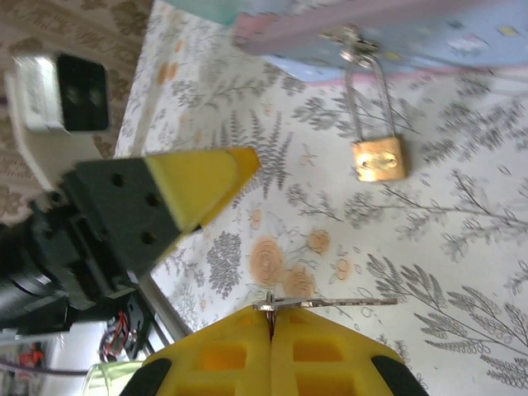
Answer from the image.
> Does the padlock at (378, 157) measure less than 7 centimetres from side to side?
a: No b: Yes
b: Yes
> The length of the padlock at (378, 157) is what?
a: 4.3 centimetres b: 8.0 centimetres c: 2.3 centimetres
b: 8.0 centimetres
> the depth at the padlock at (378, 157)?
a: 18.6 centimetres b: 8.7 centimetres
a: 18.6 centimetres
